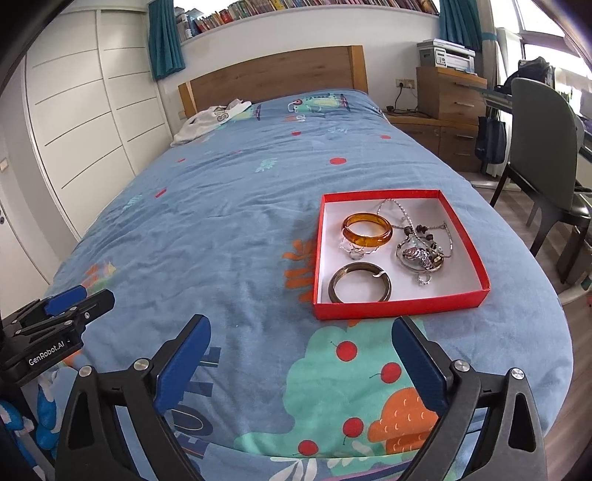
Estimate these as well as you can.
Question: Which of the spot at pixel [249, 236] and the spot at pixel [123, 149] is the camera farther from?
Answer: Looks like the spot at pixel [123, 149].

Question: How far away from the viewer does the spot at pixel [166, 143] sit?
Answer: Roughly 170.8 centimetres.

Question: If I'm looking through this camera, how far away is the spot at pixel [354, 329]?
Answer: Looks like 22.8 centimetres.

